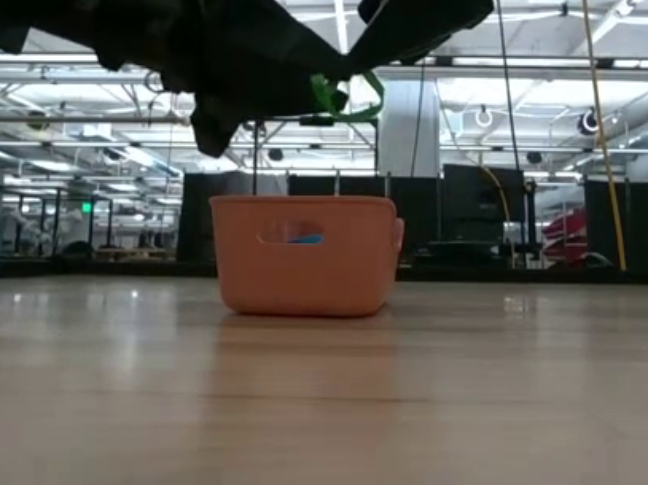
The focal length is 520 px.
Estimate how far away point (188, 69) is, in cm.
31.0
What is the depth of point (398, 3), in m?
0.297
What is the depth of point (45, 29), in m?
0.301
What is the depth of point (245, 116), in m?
0.314
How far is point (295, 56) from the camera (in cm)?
27.2
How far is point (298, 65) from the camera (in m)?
0.274
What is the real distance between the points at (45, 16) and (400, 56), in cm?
20.3
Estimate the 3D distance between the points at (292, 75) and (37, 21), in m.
0.146
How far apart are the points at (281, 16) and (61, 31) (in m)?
0.128
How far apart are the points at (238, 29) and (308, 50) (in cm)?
3.7
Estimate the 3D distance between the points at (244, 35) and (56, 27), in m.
0.118
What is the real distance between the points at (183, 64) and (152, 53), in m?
0.027
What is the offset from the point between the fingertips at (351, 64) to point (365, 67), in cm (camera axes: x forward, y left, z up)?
-0.2, -0.8, -0.2
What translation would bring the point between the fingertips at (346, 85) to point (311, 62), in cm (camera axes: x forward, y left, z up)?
-2.4, 1.8, 0.7
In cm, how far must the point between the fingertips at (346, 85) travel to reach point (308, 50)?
3.3
